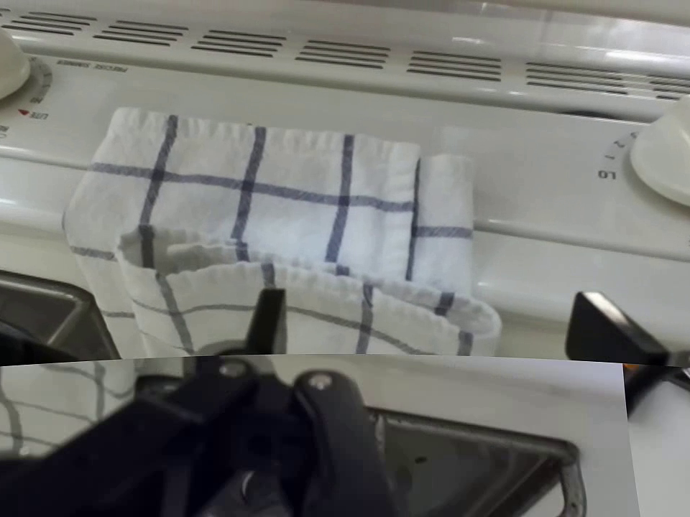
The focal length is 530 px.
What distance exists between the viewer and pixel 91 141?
0.754ft

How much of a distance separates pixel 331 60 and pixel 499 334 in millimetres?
174

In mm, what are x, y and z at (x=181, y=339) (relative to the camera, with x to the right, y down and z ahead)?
(-68, 34, 218)

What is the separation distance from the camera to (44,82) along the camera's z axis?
10.22 inches

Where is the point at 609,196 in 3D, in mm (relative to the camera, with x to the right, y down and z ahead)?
(103, -24, 209)

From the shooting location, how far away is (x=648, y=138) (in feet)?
0.695

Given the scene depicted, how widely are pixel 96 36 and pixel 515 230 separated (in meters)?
0.254

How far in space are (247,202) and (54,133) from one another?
0.106m

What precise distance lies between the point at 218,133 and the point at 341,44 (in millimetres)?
124

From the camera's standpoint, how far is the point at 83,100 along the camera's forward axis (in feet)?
0.818

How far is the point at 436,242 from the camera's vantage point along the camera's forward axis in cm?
19.3

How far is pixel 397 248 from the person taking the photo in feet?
0.628

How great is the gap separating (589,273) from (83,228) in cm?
19.3

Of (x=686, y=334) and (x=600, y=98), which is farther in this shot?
(x=600, y=98)

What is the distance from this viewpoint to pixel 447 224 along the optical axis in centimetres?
19.3

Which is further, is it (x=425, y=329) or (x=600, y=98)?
(x=600, y=98)

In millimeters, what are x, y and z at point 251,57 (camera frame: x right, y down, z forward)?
(-50, -107, 279)

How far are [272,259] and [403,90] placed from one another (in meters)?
0.122

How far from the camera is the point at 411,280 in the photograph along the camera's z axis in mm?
191

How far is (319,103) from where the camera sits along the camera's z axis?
0.820 ft

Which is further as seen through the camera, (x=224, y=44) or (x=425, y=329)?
(x=224, y=44)
